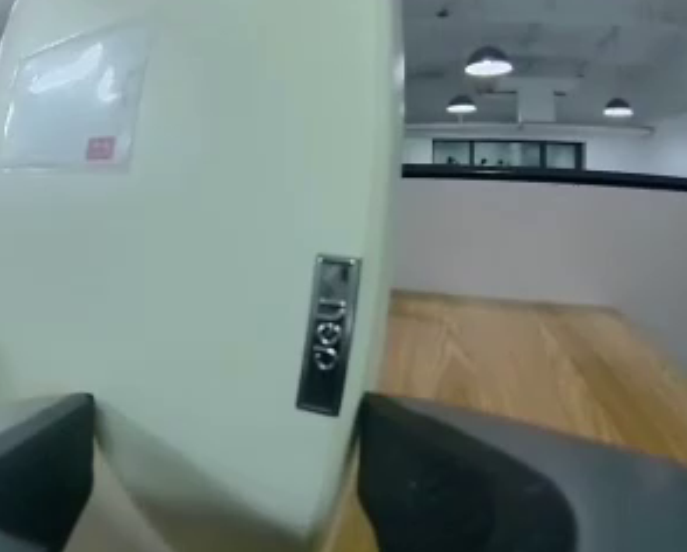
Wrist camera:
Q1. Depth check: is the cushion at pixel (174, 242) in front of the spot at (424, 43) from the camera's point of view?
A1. yes

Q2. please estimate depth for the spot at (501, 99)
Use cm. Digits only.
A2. 564.8

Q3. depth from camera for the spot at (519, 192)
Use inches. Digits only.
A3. 27.0

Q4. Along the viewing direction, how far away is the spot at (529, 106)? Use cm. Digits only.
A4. 551.0

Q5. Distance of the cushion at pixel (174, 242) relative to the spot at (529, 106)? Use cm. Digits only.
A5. 684.1

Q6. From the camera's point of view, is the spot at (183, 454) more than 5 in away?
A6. no

